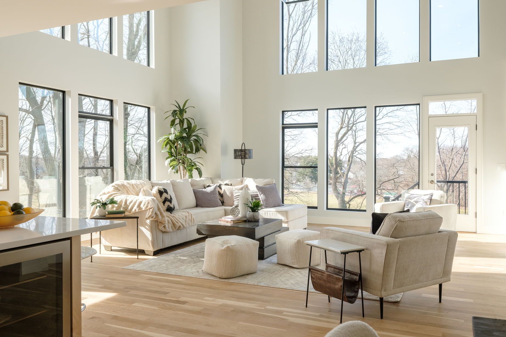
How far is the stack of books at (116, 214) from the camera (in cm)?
508.2
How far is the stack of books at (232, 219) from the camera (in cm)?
508.2
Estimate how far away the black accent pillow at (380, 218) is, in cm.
358.6
